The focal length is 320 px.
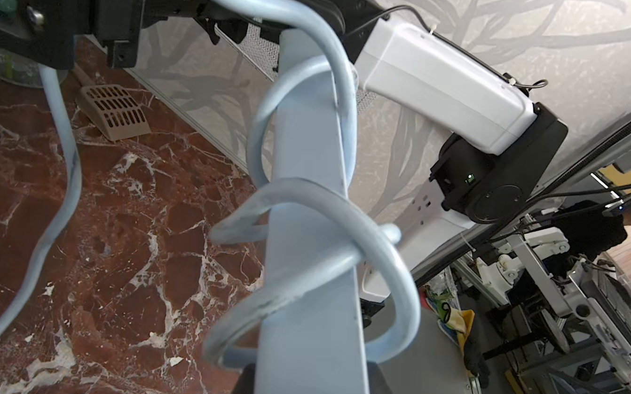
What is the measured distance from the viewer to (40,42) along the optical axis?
5.69 inches

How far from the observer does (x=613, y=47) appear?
1.880 feet

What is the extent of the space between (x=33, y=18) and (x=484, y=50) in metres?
0.68

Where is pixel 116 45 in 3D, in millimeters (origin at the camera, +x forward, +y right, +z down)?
(161, -102, -72)

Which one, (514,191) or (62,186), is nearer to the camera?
(514,191)

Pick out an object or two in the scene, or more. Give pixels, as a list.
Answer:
- power strip [305, 310]

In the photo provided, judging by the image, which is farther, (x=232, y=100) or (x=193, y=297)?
(x=232, y=100)

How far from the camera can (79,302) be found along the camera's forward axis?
0.36 metres

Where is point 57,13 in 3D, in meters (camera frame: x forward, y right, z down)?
(0.138, -0.113, -0.075)

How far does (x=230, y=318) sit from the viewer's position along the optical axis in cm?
8.2

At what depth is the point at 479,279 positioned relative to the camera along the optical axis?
129.5 cm

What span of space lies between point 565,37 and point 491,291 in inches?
38.56

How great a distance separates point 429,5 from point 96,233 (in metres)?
0.65

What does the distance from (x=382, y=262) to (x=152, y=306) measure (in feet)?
1.39

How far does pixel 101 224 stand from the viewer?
0.43 m

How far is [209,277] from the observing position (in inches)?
19.48

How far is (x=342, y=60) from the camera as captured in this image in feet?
0.40

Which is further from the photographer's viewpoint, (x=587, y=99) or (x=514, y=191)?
(x=587, y=99)
